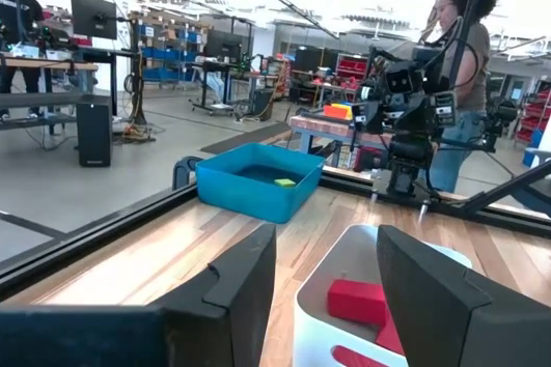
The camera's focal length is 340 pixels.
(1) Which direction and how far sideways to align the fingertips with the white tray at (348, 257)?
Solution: About 4.5 cm right.
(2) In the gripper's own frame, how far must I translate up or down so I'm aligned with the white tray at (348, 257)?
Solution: Move the gripper 17.1 cm down.
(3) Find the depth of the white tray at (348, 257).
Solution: Its depth is about 41.4 cm.
